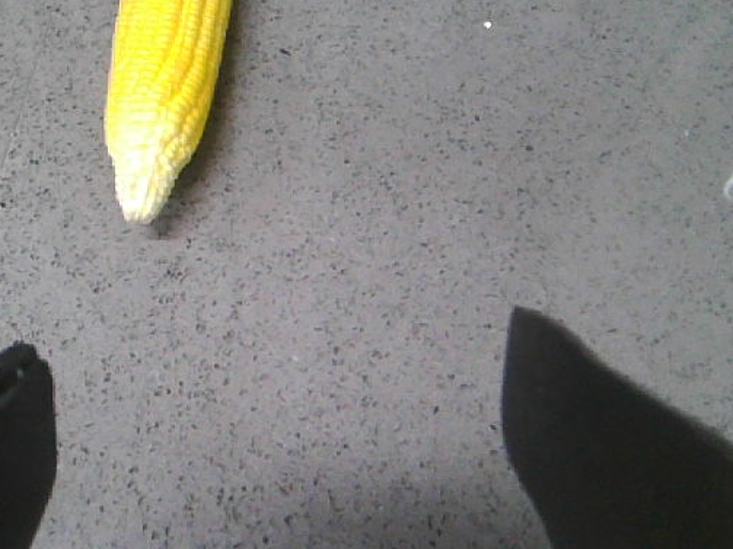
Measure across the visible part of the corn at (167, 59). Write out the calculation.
True span ≈ 4.6 cm
Edges: (113, 51), (218, 68)
Span in pixels = sqrt((218 - 113)^2 + (68 - 51)^2) = 106 px
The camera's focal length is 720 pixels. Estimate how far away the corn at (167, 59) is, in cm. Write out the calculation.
Depth = focal length * true span / span in pixels = 720 * 4.6 / 106 = 31.2 cm
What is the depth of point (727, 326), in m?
0.276
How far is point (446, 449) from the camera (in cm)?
25.1
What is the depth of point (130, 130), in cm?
28.5
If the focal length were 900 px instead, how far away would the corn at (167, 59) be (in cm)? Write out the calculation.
Depth = focal length * true span / span in pixels = 900 * 4.6 / 106 = 39.1 cm
